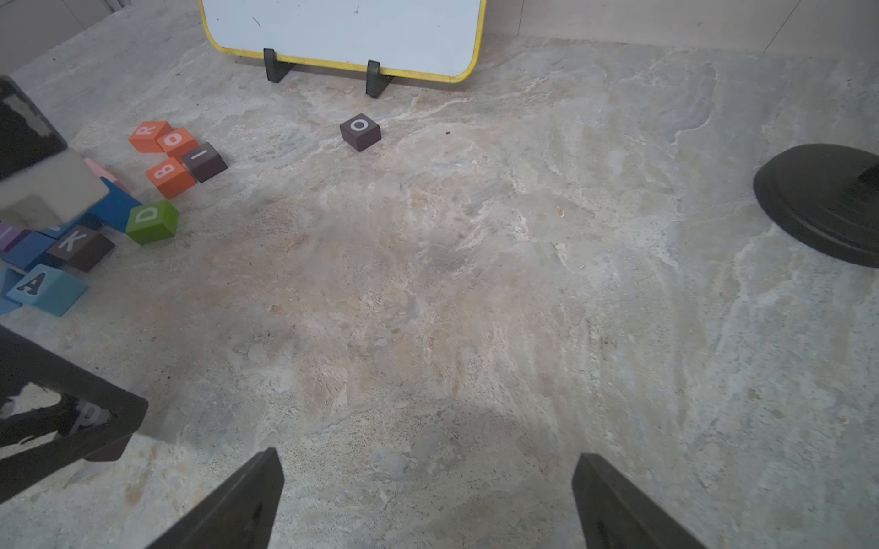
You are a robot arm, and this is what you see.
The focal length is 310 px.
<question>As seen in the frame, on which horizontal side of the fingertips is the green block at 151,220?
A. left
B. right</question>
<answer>A. left</answer>
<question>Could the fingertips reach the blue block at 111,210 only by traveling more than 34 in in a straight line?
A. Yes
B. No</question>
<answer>B. No</answer>
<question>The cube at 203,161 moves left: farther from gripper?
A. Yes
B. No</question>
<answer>A. Yes</answer>
